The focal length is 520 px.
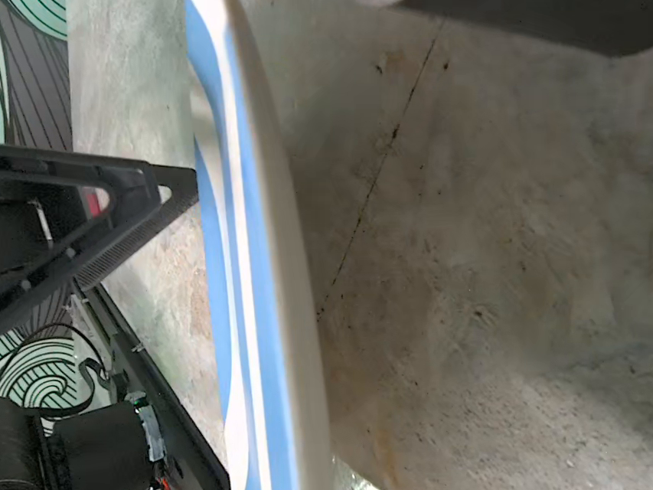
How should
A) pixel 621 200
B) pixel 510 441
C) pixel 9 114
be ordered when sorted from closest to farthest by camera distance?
pixel 621 200 < pixel 510 441 < pixel 9 114

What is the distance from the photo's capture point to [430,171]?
0.483 ft

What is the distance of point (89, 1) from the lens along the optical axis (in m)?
0.414

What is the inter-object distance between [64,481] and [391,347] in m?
0.257

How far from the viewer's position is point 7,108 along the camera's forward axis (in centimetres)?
52.7

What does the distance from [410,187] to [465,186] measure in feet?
0.066

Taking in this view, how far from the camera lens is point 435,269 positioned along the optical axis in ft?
0.494

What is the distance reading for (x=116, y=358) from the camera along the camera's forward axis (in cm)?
42.7

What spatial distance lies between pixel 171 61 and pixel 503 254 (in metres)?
0.228

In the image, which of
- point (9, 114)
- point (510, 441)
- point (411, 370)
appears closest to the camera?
point (510, 441)

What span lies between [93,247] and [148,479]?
0.240 m

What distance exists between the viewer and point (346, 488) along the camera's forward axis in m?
0.201

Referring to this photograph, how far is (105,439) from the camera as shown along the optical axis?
0.335 meters

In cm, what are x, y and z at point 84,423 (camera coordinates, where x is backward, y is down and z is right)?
(-34.0, 11.0, -15.9)

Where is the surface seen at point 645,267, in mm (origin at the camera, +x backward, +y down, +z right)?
(-105, 4, 65)

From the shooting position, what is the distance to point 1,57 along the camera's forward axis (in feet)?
1.679

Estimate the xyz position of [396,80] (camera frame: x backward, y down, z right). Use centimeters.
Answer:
(-15.4, -4.6, 2.1)

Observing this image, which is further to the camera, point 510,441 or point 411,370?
point 411,370

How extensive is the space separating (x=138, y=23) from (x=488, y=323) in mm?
288

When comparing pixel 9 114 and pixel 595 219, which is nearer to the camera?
pixel 595 219

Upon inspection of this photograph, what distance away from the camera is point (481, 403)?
0.143 metres

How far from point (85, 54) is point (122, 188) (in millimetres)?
341

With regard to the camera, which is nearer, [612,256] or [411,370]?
[612,256]
